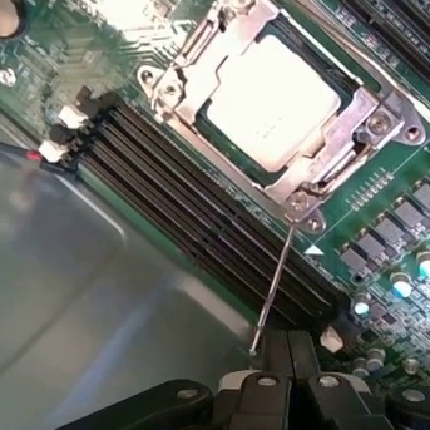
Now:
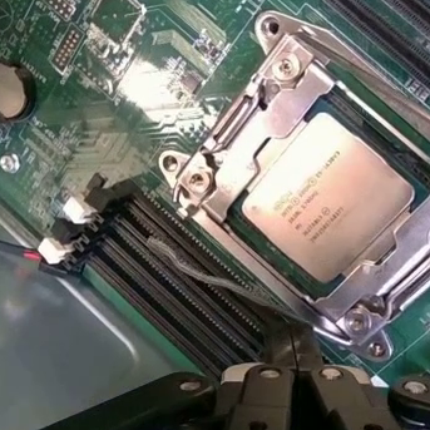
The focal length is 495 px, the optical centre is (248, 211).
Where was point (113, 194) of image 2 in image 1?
[100, 104]
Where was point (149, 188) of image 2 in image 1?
[130, 98]
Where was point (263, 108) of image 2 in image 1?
[223, 30]
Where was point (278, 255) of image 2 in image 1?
[237, 152]
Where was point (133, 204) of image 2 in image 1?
[117, 112]
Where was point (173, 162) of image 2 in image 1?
[149, 76]
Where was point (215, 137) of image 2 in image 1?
[183, 54]
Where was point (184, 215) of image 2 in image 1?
[160, 120]
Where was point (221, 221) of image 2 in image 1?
[190, 124]
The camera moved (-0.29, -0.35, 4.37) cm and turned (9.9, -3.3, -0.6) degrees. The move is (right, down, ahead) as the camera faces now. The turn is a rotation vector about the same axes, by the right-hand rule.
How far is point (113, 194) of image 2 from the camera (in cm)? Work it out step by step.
Same point in image 1: (100, 104)
Lens distortion: small
With the camera's turn undone = (100, 104) rotated by (-9.9, 3.3, 0.6) degrees = (134, 191)
Parallax in x = 134 − 113 = 21 px
Pixels from centre = 134 − 248 = -114 px
Depth = (focal length × move right − pixels from centre × move ahead) ÷ parallax = (495 × (-0.29) − (-114) × 4.37) ÷ 21 = (-143.55 − (-498.18)) ÷ 21 = 354.63 ÷ 21 = 16.9 cm
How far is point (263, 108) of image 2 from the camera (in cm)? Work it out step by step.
Same point in image 1: (223, 30)
Lens distortion: small
With the camera's turn undone = (223, 30) rotated by (-9.9, 3.3, 0.6) degrees = (253, 122)
Parallax in y = 122 − 108 = 14 px
Pixels from centre = 122 − 211 = -89 px
Depth = (focal length × move down − pixels from centre × move ahead) ÷ parallax = (495 × (-0.35) − (-89) × 4.37) ÷ 14 = (-173.25 − (-388.93)) ÷ 14 = 215.68 ÷ 14 = 15.4 cm
